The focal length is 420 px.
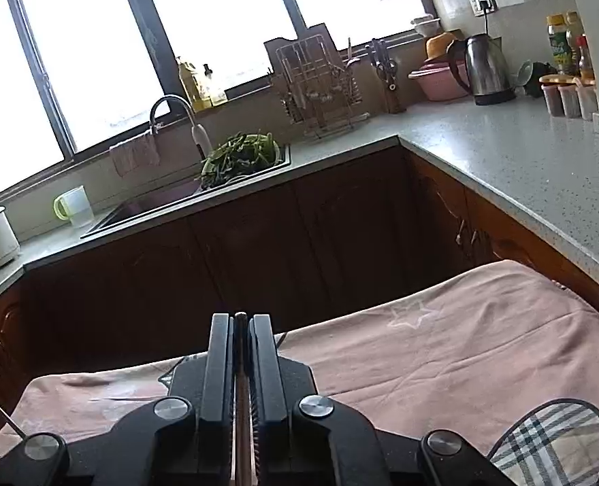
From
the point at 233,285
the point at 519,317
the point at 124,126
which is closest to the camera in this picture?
the point at 519,317

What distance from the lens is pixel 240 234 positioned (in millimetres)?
1332

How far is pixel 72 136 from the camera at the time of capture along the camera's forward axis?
1922 mm

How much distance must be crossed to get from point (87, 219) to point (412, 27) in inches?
68.68

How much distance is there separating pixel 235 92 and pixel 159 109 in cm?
36.4

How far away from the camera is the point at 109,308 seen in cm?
142.0

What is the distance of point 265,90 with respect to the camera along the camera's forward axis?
1684mm

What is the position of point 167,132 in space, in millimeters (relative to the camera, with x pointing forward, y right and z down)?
(1713, -565, -479)

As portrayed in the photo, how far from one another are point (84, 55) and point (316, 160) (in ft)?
4.686

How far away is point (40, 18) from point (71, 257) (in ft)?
4.604

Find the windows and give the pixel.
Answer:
[199,22]

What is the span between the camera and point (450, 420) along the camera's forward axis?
1.144ft

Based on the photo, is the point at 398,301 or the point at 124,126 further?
the point at 124,126

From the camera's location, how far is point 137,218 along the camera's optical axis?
134.9cm

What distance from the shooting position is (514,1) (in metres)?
1.083

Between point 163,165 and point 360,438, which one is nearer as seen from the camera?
point 360,438

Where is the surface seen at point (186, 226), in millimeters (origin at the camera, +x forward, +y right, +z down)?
(1311, -362, -51)

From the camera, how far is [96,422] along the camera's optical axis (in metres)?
0.482
